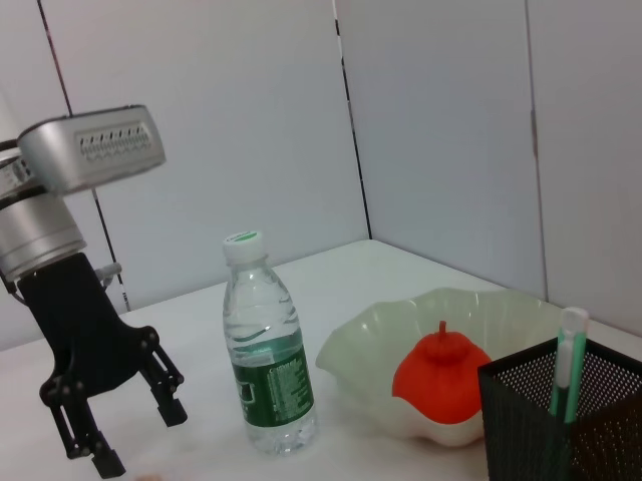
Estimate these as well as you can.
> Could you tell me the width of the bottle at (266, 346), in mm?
Approximately 57 mm.
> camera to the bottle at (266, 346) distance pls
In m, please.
Maybe 0.463 m.
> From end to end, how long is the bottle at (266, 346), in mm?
180 mm or so.
